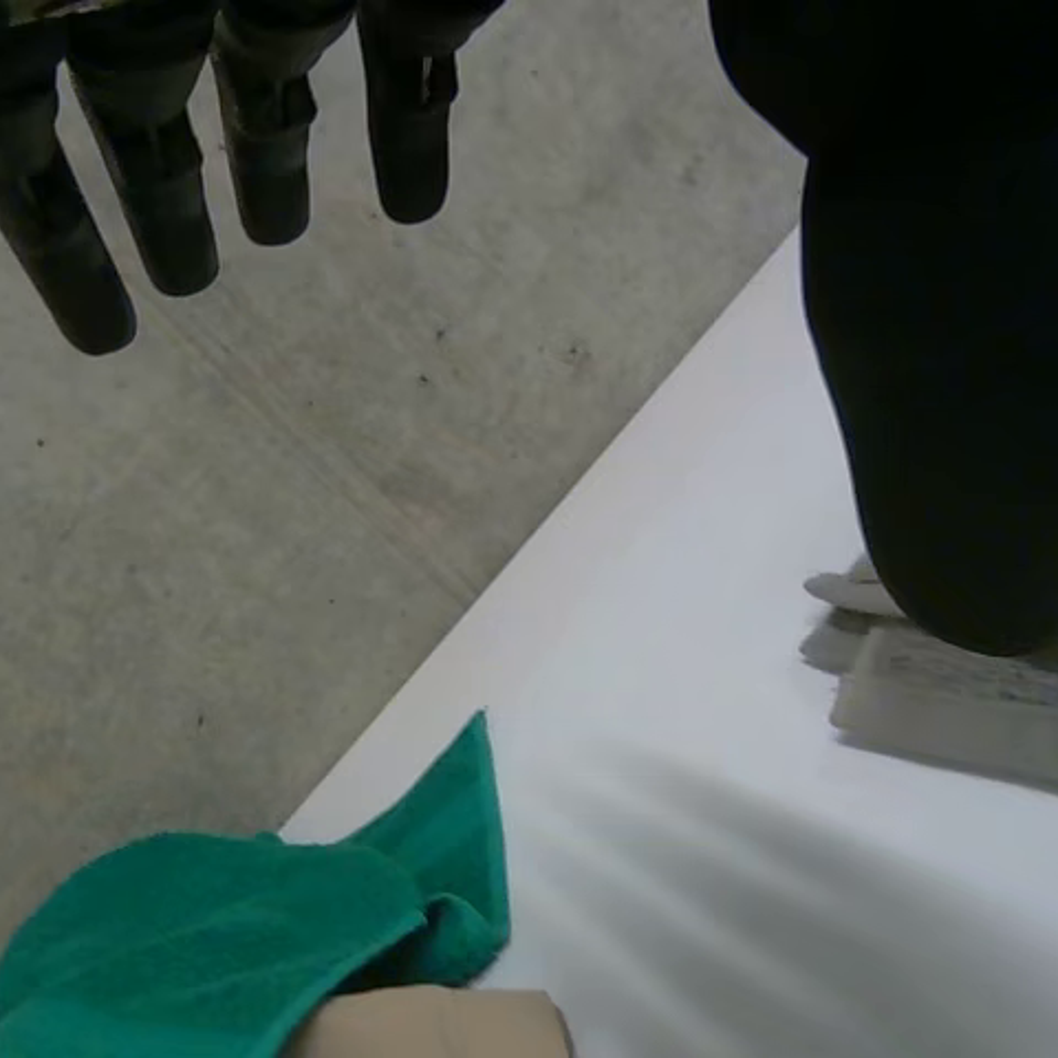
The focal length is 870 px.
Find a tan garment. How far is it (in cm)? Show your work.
Location: (395, 1023)
Edges: (307, 1022), (563, 1022)
Apparent size = 563 - 307 = 256 px
True size ≈ 8.3 cm
Depth = focal length · true size / apparent size = 870 · 8.3 / 256 = 28.2 cm
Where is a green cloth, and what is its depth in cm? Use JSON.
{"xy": [190, 946], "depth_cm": 33.9}
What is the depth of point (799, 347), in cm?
57.1
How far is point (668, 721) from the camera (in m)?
0.37
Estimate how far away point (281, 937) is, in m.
0.35
